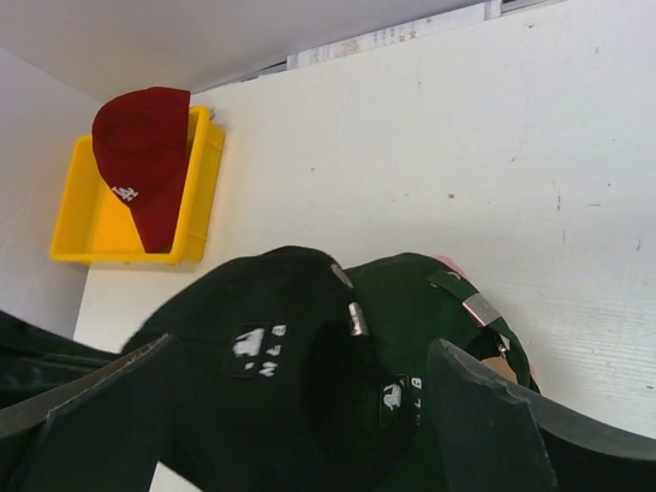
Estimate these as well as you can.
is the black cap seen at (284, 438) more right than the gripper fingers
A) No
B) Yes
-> A) No
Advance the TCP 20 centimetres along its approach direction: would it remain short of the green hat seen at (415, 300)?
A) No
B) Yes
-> A) No
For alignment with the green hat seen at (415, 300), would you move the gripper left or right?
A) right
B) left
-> A) right
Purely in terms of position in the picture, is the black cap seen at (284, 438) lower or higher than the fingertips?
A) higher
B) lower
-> B) lower
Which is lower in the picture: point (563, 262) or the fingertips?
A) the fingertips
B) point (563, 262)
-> A) the fingertips
